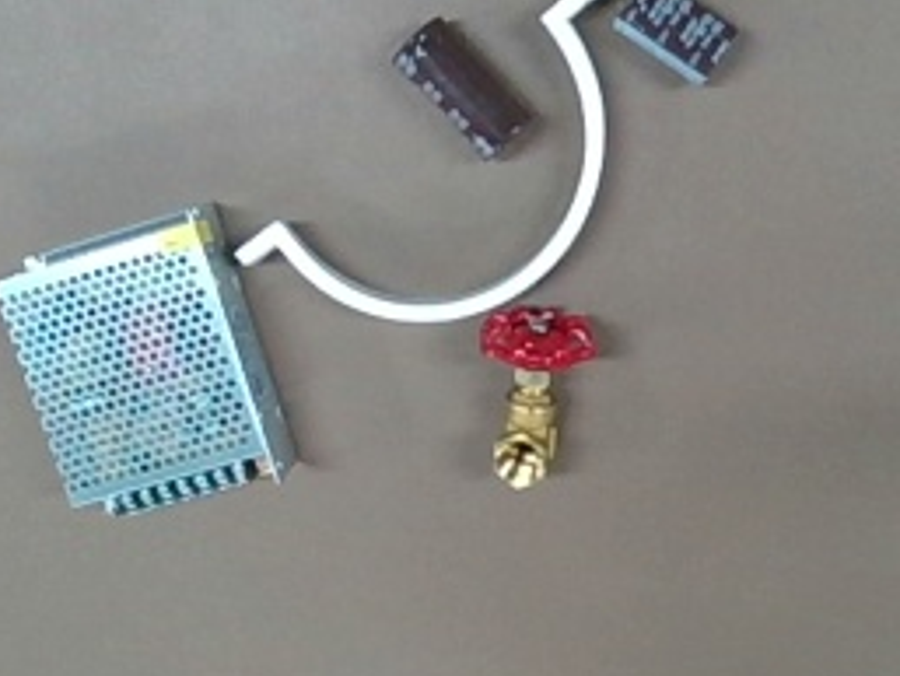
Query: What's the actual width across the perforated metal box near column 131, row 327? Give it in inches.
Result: 4.1 inches
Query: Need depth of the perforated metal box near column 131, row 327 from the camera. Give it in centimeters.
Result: 60.3 centimeters
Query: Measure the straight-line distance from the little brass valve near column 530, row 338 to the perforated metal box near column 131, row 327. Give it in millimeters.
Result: 177 millimeters
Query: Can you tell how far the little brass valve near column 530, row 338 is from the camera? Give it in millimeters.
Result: 591 millimeters
